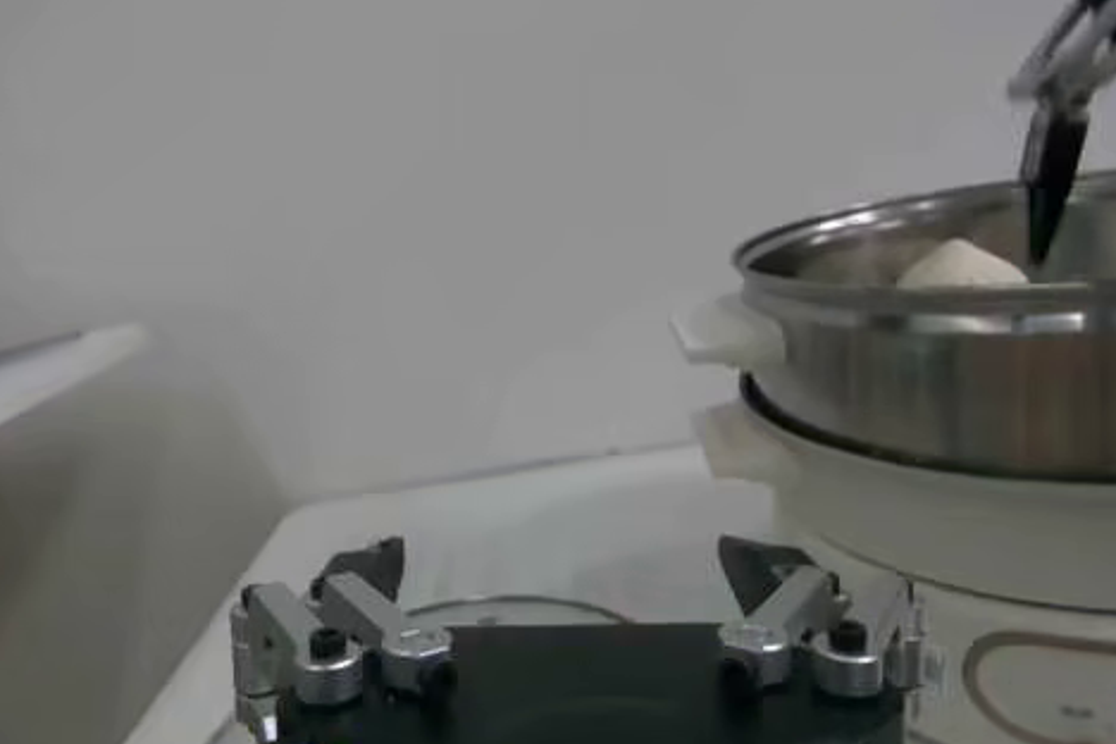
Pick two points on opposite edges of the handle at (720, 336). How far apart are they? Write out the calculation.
Actual size ≈ 4.5 cm
Edges: (681, 346), (776, 322)
Size in the image = √((776 - 681)² + (346 - 322)²) = 98 px
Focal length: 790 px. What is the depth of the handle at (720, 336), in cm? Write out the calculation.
Depth = focal length × actual size / size in the image = 790 × 4.5 / 98 = 36.3 cm
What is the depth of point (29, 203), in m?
0.702
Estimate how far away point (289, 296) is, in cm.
71.8
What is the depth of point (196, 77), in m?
0.668
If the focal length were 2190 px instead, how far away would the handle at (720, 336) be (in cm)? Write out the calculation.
Depth = focal length × actual size / size in the image = 2190 × 4.5 / 98 = 100.6 cm
